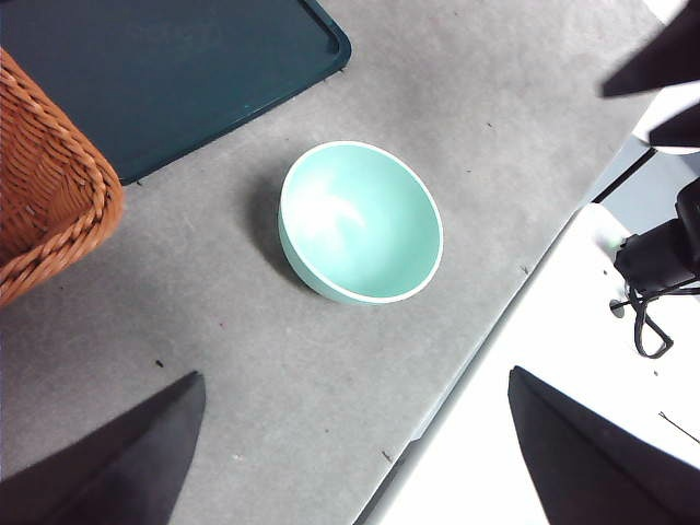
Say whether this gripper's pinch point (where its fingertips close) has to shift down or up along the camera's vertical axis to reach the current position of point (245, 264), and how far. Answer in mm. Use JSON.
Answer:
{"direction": "up", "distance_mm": 29}

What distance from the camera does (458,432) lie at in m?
0.367

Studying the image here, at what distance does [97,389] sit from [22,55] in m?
0.228

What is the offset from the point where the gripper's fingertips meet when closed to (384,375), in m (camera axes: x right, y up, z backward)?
(0.018, -0.052, -0.236)

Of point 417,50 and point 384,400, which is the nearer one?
point 384,400

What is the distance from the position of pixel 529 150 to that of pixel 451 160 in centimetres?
11.1

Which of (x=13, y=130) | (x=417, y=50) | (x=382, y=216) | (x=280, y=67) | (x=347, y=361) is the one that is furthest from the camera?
(x=417, y=50)

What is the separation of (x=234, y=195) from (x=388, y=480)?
0.227 m

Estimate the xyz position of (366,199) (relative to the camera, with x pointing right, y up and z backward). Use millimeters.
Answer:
(7, 50, -391)

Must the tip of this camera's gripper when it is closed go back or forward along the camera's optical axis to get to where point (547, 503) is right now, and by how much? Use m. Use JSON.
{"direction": "back", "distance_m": 0.021}

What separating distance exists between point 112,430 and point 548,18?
71.3 cm

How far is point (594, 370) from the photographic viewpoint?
448mm

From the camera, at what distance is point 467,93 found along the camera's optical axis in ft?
1.699

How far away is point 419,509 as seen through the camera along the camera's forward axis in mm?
333

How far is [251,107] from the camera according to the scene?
39.2 cm

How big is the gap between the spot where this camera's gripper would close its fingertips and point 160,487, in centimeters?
4.9

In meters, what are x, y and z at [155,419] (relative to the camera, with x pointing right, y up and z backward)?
(-0.039, -0.030, -0.097)

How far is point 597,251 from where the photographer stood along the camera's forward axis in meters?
0.510

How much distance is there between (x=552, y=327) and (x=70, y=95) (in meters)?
0.419

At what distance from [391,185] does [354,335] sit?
0.117 metres

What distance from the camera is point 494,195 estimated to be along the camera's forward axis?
479 mm

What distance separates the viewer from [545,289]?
1.507ft

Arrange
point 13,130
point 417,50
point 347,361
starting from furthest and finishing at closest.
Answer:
point 417,50 > point 347,361 > point 13,130

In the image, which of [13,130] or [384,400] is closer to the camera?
[13,130]

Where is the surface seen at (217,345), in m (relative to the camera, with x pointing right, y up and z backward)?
(-0.090, -0.052, -0.317)

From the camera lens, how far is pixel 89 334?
0.948 feet

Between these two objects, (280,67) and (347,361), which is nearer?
(347,361)
